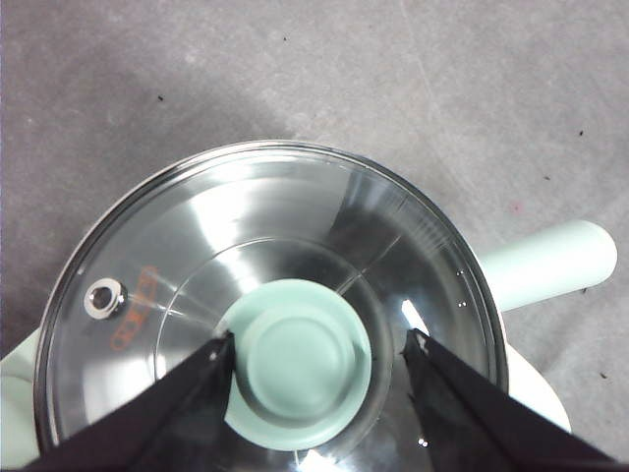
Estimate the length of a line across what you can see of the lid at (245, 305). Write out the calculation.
Real size ~ 15.1 cm
Opposite edges: (48, 305), (493, 305)
Size in pixels = 493 - 48 = 445 px
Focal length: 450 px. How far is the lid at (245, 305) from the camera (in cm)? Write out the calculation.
Distance = focal length * real size / size in pixels = 450 * 15.1 / 445 = 15.3 cm
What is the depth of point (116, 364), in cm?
15.3
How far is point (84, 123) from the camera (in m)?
0.309
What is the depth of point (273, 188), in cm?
17.0
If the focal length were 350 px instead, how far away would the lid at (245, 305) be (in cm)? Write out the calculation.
Distance = focal length * real size / size in pixels = 350 * 15.1 / 445 = 11.9 cm
